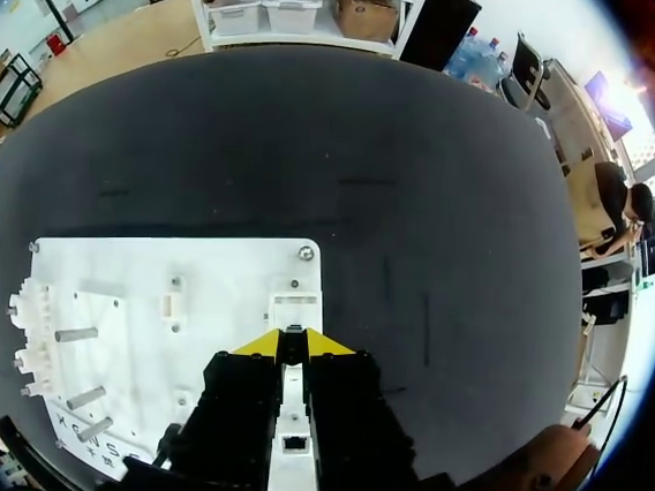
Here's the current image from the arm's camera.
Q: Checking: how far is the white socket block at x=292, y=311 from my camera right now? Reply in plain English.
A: The picture puts the white socket block at x=292, y=311 at a depth of 5.0 in.
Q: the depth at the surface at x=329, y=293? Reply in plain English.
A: Relative to the camera, the surface at x=329, y=293 sits at a depth of 6.2 in.
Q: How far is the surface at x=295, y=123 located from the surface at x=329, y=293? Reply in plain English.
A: A straight line from the surface at x=295, y=123 to the surface at x=329, y=293 would be 5.3 in long.
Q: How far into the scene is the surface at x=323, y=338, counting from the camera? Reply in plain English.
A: From the lens, the surface at x=323, y=338 is about 3.8 in away.
